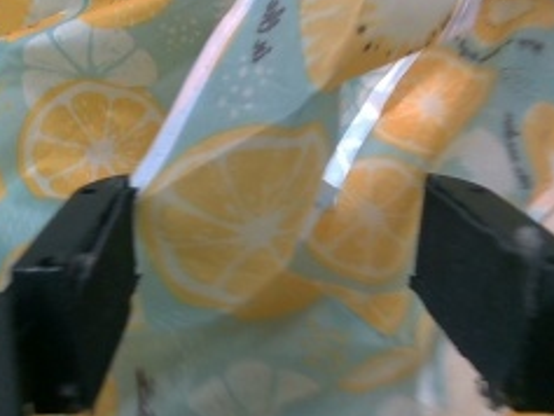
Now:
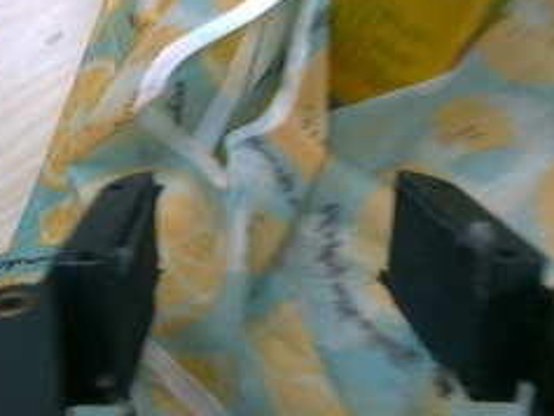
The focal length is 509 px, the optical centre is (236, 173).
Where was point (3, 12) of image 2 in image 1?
out of view
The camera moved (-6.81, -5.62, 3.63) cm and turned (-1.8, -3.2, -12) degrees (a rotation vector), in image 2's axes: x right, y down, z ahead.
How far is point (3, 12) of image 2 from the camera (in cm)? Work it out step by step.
Match in image 1: out of view, so can't triangulate
Estimated depth ≈ 24.5 cm
